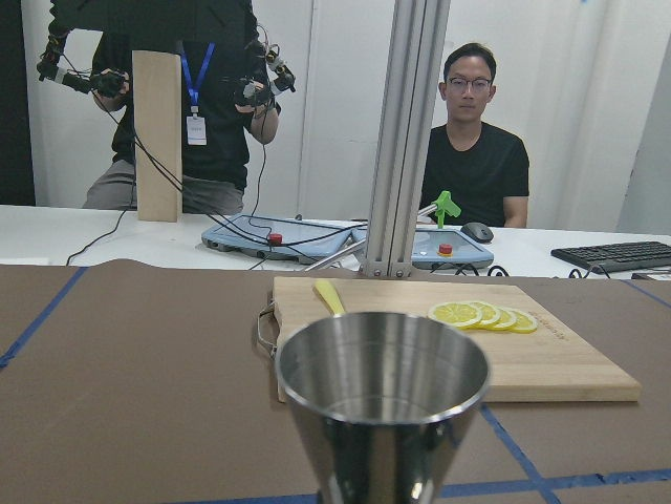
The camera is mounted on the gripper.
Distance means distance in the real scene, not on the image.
The direct distance between the spot at pixel column 94, row 431 and the spot at pixel column 195, row 185 works out to 122.3 cm.
Measured in 3D, the distance from the spot at pixel column 3, row 413 to the spot at pixel column 441, row 230 is 105.6 cm.
The camera sees the spot at pixel column 543, row 349 at a depth of 49.2 cm.
The camera depth at the spot at pixel column 3, row 413 is 35.5 cm.
